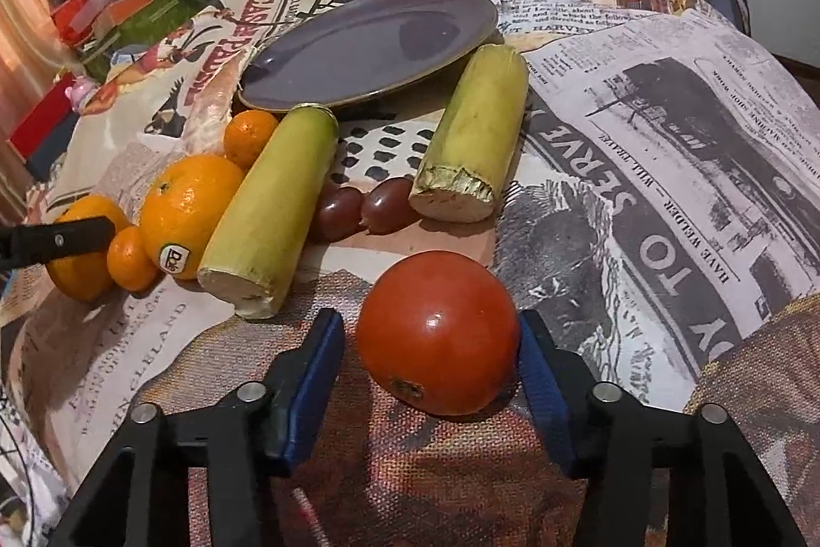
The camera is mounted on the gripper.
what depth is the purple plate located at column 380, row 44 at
26.6 centimeters.
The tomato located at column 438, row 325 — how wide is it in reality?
4.8 centimeters.
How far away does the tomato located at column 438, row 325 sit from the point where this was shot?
9.6 centimeters.
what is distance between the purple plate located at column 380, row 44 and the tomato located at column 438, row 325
23.9 centimeters.
